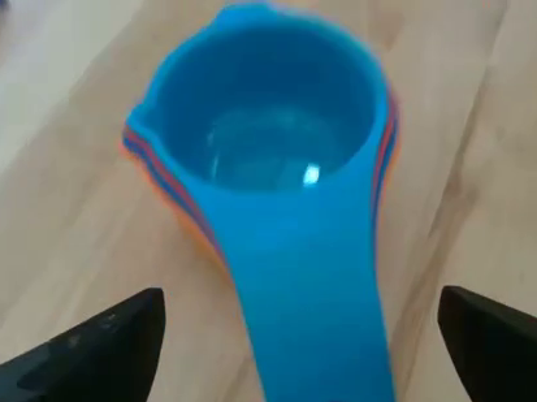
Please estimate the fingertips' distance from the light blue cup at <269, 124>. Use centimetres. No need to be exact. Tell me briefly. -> 8 cm, roughly.
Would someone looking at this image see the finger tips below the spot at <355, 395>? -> No.
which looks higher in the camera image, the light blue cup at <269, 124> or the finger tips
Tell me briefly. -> In the camera image, the light blue cup at <269, 124> appears higher than the finger tips.
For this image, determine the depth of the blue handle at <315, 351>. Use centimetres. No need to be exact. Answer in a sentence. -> It's 11 cm away.
